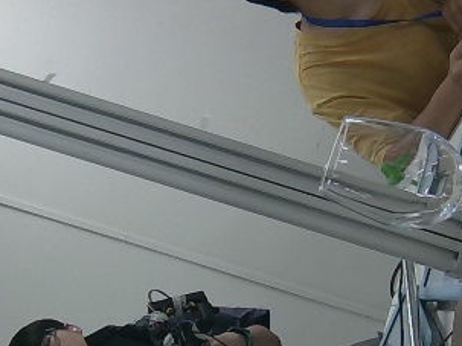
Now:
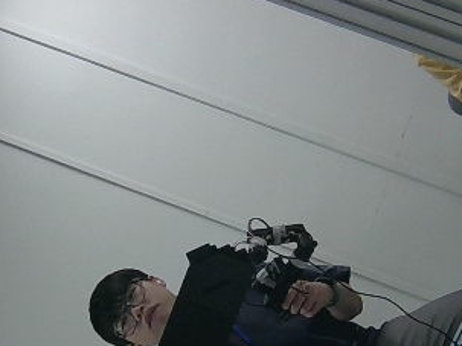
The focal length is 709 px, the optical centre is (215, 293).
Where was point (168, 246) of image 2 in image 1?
[87, 273]
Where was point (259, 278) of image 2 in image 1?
[166, 344]
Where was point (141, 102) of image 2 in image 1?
hidden
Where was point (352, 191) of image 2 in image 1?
hidden
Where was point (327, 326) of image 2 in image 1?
out of view
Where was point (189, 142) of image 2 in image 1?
hidden
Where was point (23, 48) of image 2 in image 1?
out of view
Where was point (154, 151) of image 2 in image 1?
[68, 176]
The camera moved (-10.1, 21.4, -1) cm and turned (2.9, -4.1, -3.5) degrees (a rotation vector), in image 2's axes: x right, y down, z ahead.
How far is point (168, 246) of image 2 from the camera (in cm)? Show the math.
Match in image 1: (87, 273)
Lens distortion: small
Without the rotation = (87, 273) rotated by (-2.9, 4.1, 3.5) degrees = (139, 303)
Parallax in y = 303 - 246 = 57 px
Pixels from centre = 303 - 293 = 10 px
Depth = (focal length * move down - pixels from centre * move ahead) / parallax = (709 * 21.4 - 10 * (-1)) / 57 = (15172.6 - (-10)) / 57 = 15182.6 / 57 = 266.4 cm
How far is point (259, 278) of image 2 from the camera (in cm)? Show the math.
Match in image 1: (166, 344)
Lens distortion: small
Without the rotation = (166, 344) rotated by (-2.9, 4.1, 3.5) degrees = (213, 379)
Parallax in y = 379 - 278 = 101 px
Pixels from centre = 379 - 293 = 86 px
Depth = (focal length * move down - pixels from centre * move ahead) / parallax = (709 * 21.4 - 86 * (-1)) / 101 = (15172.6 - (-86)) / 101 = 15258.6 / 101 = 151.1 cm
